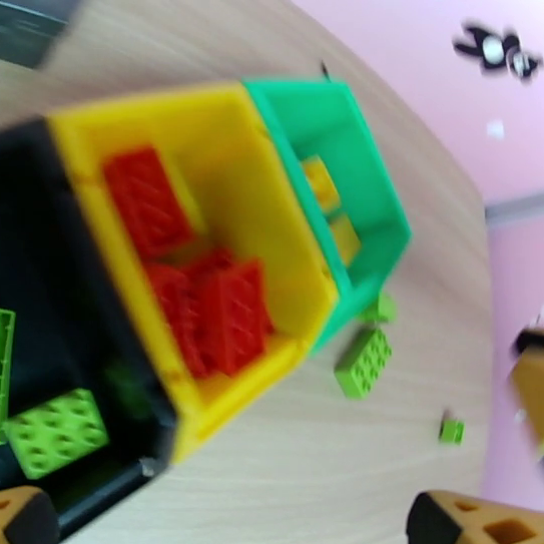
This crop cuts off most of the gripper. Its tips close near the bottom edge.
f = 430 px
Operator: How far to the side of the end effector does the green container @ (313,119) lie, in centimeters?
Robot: right: 6.6
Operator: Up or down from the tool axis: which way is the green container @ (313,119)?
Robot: up
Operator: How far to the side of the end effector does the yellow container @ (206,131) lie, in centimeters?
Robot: left: 1.5
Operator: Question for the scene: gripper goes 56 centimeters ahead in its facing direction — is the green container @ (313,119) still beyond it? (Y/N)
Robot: N
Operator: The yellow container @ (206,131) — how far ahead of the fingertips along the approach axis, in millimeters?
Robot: 209
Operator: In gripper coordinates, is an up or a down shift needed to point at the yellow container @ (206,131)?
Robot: up
